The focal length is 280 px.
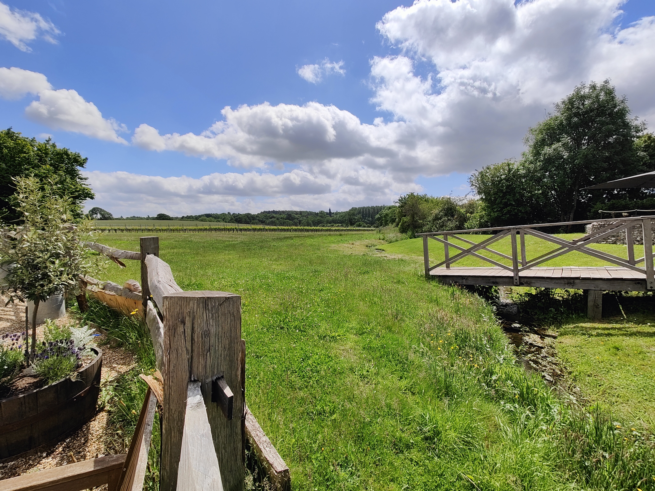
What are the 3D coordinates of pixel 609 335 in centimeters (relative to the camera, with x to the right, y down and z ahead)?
(568, 181, 571)

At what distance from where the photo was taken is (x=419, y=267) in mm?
12984

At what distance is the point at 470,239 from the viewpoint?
20625mm

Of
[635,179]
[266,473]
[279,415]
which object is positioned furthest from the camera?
[635,179]

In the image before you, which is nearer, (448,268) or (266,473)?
(266,473)

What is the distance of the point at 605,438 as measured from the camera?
113 inches

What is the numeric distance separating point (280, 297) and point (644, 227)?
8652mm

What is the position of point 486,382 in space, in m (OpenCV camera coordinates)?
(2.39, 2.06, 4.28)

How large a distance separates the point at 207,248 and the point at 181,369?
25.0 m

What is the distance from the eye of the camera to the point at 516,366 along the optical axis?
4.72 metres

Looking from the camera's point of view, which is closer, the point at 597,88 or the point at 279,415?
the point at 279,415

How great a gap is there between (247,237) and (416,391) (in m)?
41.9

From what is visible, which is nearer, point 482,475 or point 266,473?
point 266,473

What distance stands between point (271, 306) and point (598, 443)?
6009 millimetres

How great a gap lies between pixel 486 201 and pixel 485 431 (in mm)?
27298

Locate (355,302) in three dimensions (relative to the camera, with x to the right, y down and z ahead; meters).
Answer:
(0.74, 1.52, 7.54)

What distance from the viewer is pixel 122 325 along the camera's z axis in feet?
15.7

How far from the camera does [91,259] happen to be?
3.58m

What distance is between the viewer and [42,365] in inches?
110

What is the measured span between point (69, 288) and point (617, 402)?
7.18m

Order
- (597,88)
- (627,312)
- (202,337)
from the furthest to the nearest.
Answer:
1. (597,88)
2. (627,312)
3. (202,337)

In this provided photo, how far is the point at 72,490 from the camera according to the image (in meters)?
1.79

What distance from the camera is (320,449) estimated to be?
2881 mm
